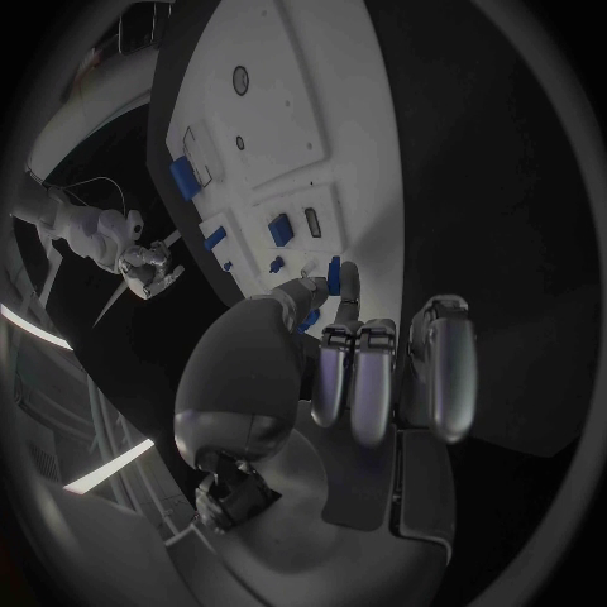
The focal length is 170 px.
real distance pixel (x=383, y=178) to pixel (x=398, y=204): 0.017 m
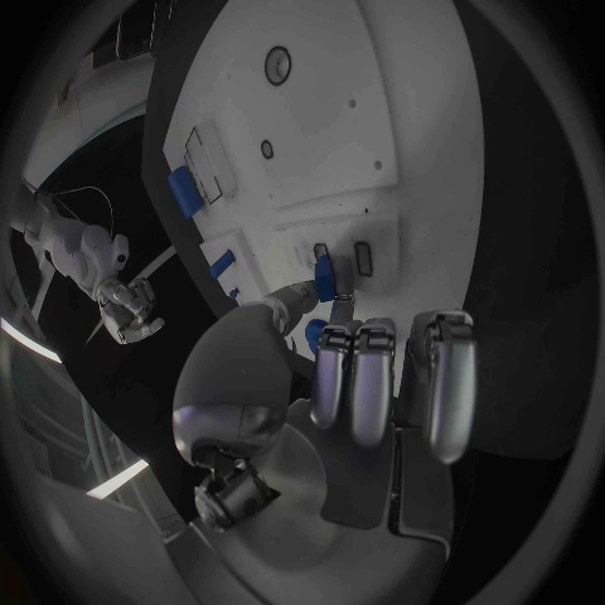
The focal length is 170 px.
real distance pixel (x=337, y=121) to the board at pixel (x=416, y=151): 0.045 m
